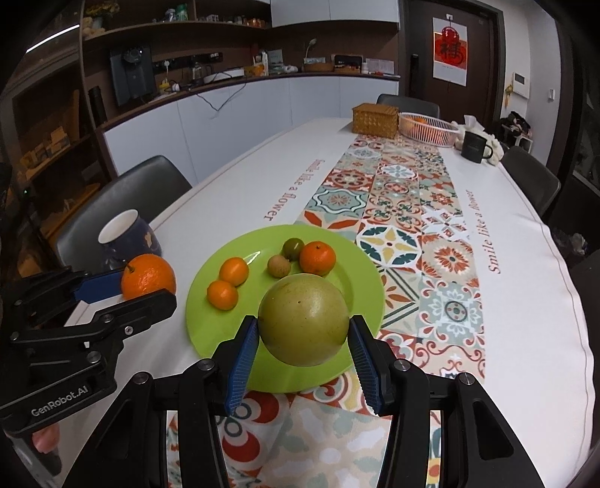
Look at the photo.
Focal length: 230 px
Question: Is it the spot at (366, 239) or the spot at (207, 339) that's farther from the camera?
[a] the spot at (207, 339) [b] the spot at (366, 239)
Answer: [b]

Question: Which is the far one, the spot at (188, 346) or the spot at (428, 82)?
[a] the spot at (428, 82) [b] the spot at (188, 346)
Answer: [a]

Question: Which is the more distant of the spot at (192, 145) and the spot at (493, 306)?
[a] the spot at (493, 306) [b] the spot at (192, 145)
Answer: [b]

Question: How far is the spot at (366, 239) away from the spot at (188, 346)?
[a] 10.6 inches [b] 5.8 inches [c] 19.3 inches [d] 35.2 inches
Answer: [a]

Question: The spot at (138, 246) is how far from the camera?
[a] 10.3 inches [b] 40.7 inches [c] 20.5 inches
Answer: [a]

